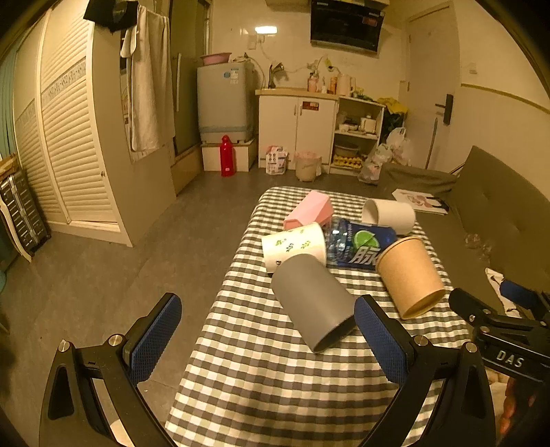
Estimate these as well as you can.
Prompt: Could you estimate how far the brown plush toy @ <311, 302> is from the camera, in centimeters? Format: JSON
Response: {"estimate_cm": null}

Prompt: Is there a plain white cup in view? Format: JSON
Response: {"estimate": true}

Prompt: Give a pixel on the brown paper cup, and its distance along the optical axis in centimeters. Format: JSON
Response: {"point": [409, 275], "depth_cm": 22.0}

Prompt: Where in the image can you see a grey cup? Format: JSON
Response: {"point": [313, 303]}

